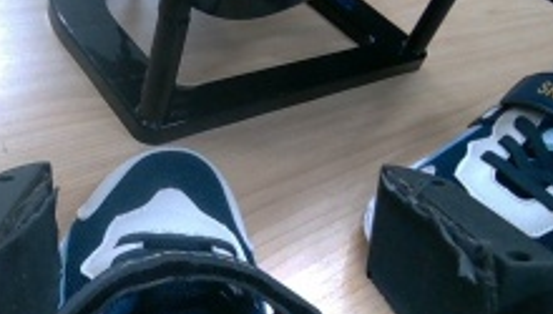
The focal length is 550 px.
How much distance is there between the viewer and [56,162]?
275 mm

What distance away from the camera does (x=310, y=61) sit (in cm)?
40.5

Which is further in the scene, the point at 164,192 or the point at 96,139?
the point at 96,139

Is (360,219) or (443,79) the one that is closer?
(360,219)

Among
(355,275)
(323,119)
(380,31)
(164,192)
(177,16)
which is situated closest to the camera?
(164,192)

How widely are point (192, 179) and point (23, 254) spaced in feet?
0.513

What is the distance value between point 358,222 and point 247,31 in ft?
0.615

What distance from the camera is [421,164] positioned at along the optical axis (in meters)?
0.309

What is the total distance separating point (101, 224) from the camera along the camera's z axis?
7.95 inches

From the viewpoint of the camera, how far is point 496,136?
314 mm

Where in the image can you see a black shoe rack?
(240, 46)

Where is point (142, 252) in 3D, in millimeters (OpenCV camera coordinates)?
(-46, 33, 180)

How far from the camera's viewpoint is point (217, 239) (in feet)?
0.660

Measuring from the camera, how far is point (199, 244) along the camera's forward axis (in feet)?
0.641

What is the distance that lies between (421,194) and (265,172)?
225mm

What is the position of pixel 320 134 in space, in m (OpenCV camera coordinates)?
(0.027, -0.014, 0.369)

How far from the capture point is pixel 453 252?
88mm

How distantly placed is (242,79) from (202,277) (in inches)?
9.28
